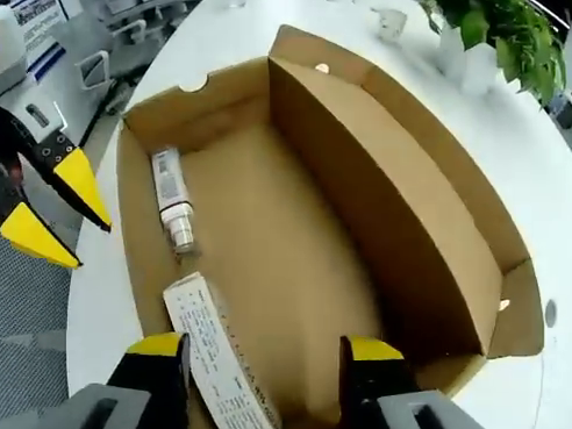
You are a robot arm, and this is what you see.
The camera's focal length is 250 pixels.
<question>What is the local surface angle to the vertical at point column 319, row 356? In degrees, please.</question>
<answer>89</answer>
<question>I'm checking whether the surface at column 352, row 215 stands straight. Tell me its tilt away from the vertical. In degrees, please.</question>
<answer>2</answer>
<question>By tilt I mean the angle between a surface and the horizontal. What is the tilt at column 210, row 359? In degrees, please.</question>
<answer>0</answer>
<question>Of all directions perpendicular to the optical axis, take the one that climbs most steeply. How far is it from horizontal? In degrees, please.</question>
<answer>28</answer>
